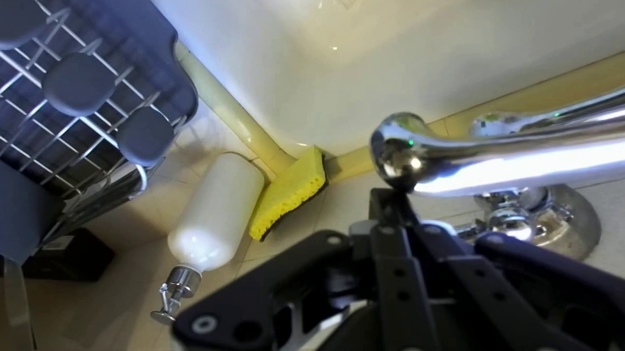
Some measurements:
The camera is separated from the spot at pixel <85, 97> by 29 centimeters.
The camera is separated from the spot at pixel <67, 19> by 35 centimeters.
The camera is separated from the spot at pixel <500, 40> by 37 centimeters.
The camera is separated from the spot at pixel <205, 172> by 48 centimeters.
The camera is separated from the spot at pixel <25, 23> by 28 centimeters.
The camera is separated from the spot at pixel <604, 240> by 25 centimeters.
